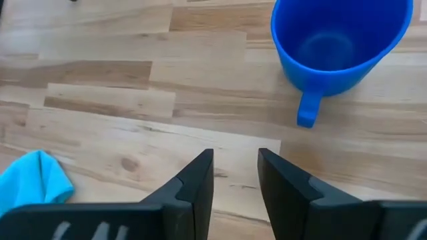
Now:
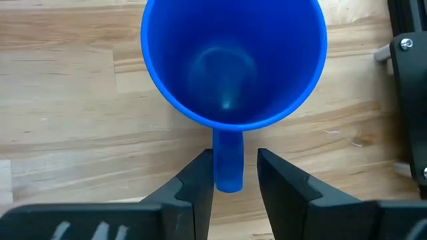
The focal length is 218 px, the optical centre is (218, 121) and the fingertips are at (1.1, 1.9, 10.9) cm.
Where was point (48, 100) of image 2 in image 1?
[201, 61]
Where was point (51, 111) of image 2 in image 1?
[200, 67]
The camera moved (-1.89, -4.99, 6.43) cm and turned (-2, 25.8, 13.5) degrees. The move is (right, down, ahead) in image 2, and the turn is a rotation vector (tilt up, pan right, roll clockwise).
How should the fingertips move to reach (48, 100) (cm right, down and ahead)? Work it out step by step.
In image 1: (201, 61)
Lens distortion: small
Corrected for the turn = (201, 61) rotated by (2, -25.8, -13.5) degrees = (72, 61)
Parallax in y = 61 - 100 = -39 px
Pixels from centre = 61 - 121 = -60 px
Depth = (focal length * move down - pixels from centre * move ahead) / parallax = (218 * (-4.99) - (-60) * 6.43) / (-39) = (-1087.82 - (-385.8)) / (-39) = -702.02 / (-39) = 18.0 cm
Right of the camera ~ -14.2 cm
Down from the camera ~ -1.8 cm
From the fingertips = (right, down, depth) - fingertips = (-14.2, -1.8, 18.0) - (1.1, 1.9, 10.9) = (-15.3, -3.7, 7.1) cm
Would the fingertips close on that exact spot? no
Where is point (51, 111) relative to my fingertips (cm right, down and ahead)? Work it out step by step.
In image 1: (200, 67)
Lens distortion: small
Corrected for the turn = (200, 67) rotated by (2, -25.8, -13.5) degrees = (73, 69)
Parallax in y = 69 - 111 = -42 px
Pixels from centre = 69 - 121 = -52 px
Depth = (focal length * move down - pixels from centre * move ahead) / parallax = (218 * (-4.99) - (-52) * 6.43) / (-42) = (-1087.82 - (-334.36)) / (-42) = -753.46 / (-42) = 17.9 cm
Right of the camera = (x - centre x) * depth / focal length = (51 - 218) * 17.9 / 218 = -13.7 cm
Down from the camera = (y - centre y) * depth / focal length = (111 - 121) * 17.9 / 218 = -0.8 cm
From the fingertips = (right, down, depth) - fingertips = (-13.7, -0.8, 17.9) - (1.1, 1.9, 10.9) = (-14.8, -2.7, 7.0) cm
Would the fingertips close on that exact spot? no
